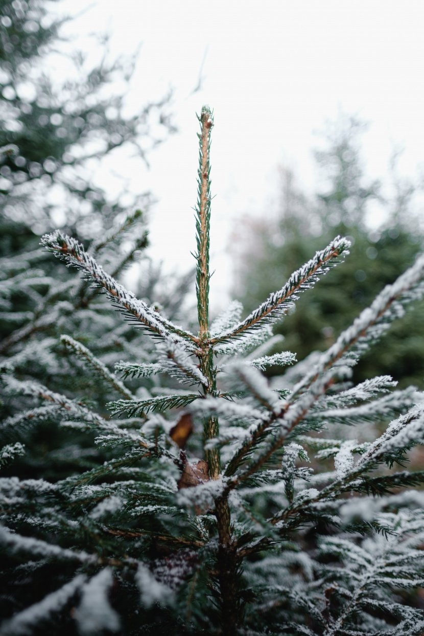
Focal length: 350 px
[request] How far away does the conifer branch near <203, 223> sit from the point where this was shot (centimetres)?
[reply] ~39.0 centimetres.
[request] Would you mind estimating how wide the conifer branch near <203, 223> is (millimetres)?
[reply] ~13 millimetres.
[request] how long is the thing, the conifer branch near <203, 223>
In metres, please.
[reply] ~0.260 metres.
